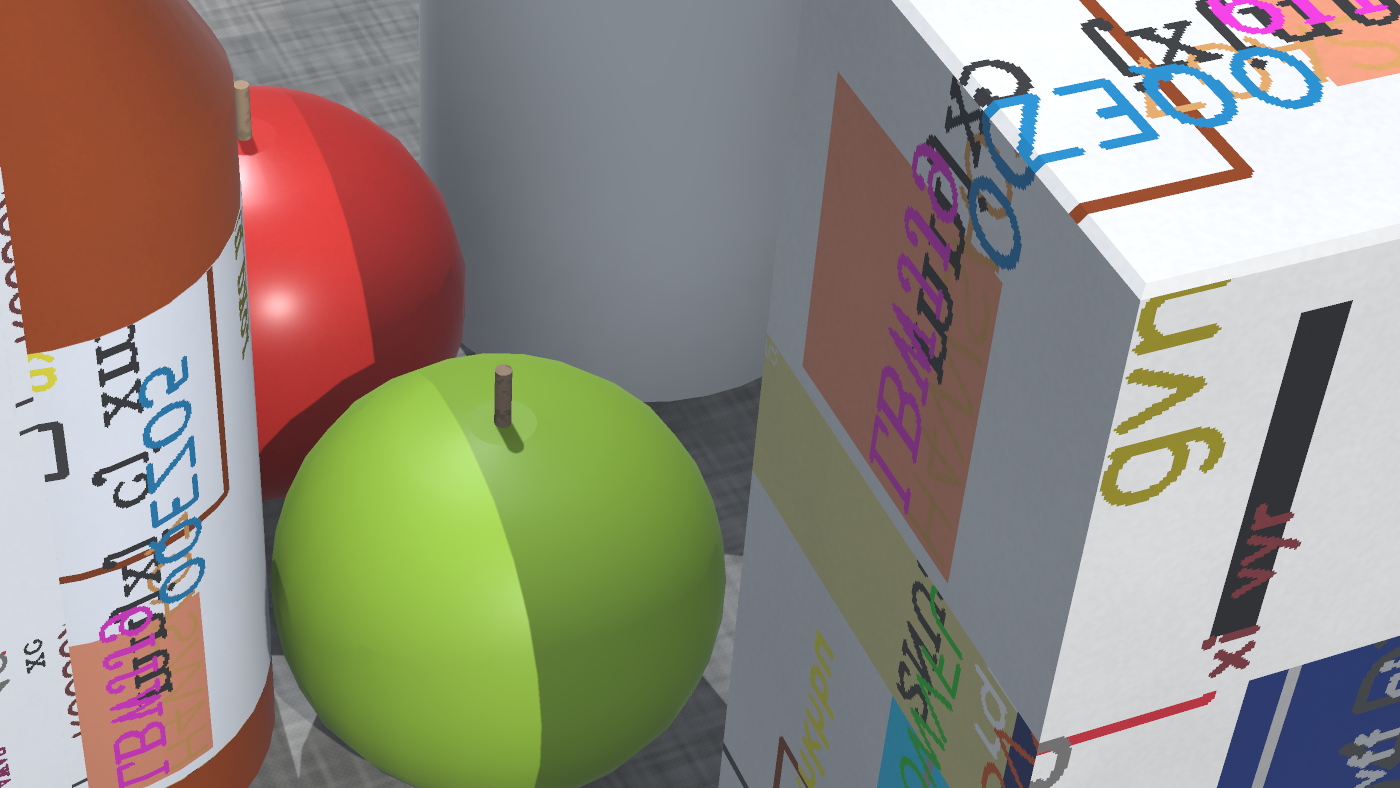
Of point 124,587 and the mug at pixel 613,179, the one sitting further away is the mug at pixel 613,179.
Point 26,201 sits 314mm from the camera.
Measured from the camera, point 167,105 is 326mm away.
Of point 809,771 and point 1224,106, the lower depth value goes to point 1224,106.
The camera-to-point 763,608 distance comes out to 279mm.
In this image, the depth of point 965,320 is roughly 218mm.
